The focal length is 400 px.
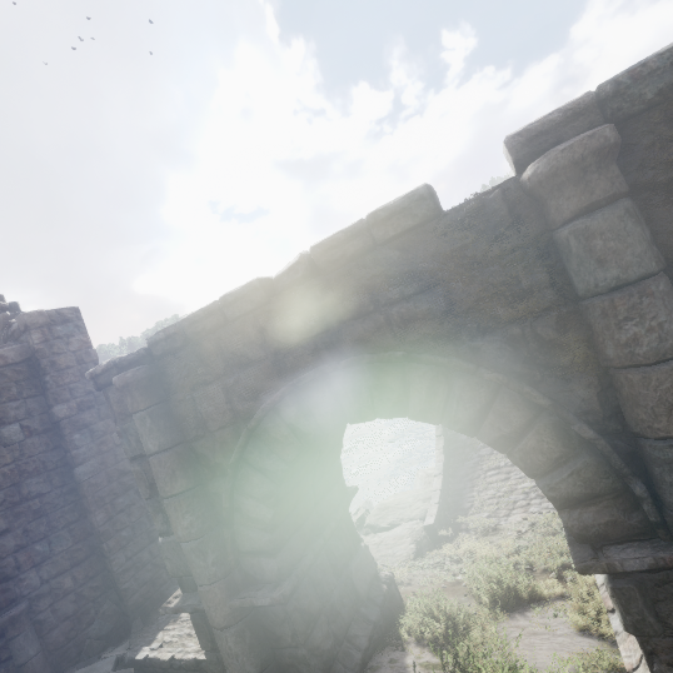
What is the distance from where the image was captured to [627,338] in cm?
332

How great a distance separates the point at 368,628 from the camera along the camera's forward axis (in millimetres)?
6346

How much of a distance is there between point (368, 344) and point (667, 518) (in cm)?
297

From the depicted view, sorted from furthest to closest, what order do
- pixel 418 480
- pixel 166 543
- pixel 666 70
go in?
pixel 418 480, pixel 166 543, pixel 666 70

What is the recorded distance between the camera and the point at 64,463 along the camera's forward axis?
336 inches

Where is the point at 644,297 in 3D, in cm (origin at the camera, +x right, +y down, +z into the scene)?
(236, -30, 324)

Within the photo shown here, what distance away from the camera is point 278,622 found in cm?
531

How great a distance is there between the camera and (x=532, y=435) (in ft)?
12.7

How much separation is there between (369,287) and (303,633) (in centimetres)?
473

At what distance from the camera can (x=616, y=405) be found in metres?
3.65

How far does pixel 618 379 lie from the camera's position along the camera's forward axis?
349 cm

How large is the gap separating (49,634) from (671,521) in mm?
10165

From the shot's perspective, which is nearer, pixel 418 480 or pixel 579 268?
pixel 579 268

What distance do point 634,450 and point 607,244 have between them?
1.83 meters

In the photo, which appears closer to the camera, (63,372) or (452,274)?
(452,274)

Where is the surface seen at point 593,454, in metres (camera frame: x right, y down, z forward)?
(2.31, 1.07, 3.73)

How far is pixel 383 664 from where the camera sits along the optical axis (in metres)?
5.87

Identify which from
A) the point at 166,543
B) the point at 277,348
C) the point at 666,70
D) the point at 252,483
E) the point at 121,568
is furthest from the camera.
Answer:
the point at 121,568

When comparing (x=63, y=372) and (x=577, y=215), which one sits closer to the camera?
(x=577, y=215)

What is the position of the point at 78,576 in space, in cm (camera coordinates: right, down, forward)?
(-549, 508, 803)

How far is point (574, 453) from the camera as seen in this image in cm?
381

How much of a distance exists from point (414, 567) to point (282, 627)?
5.42m

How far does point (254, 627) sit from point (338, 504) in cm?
232
